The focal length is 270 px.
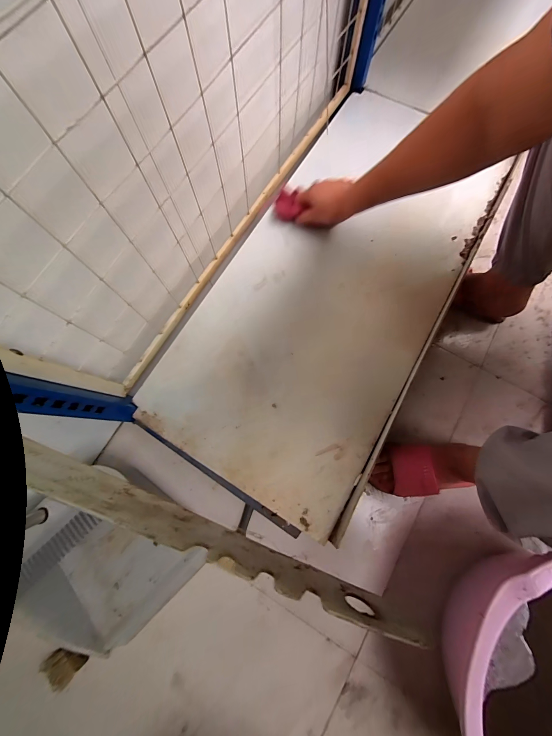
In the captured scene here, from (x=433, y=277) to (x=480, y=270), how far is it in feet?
0.750

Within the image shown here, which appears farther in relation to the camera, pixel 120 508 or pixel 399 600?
pixel 399 600

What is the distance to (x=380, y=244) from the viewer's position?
54.2cm

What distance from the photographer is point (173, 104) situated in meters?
0.341

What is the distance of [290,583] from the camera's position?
8.9 cm

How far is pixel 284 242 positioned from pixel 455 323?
42.7 cm

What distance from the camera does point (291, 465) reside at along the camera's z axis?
17.38 inches

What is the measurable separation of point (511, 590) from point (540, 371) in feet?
1.475

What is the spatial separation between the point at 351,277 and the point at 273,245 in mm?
168

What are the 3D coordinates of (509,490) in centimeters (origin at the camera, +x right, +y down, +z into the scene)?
(22.9, 12.0, 26.7)

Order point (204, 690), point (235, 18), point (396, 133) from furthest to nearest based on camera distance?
point (396, 133) > point (204, 690) > point (235, 18)

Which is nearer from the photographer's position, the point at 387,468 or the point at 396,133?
the point at 387,468

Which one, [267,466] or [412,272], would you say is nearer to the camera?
[267,466]

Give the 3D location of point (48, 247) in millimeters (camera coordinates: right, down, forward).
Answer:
(-226, -120, 272)

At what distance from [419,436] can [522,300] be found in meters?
0.322

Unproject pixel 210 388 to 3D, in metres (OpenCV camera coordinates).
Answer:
(-0.111, 0.035, 0.467)

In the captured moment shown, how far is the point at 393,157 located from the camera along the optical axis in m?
0.368

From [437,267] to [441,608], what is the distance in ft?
2.204

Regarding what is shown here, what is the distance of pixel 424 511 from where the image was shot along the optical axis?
52.9 cm

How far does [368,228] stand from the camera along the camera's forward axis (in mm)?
550

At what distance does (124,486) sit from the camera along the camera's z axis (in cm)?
12.0

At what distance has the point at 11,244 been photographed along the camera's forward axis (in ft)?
0.815

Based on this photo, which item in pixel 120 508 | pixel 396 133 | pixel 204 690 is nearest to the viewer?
pixel 120 508
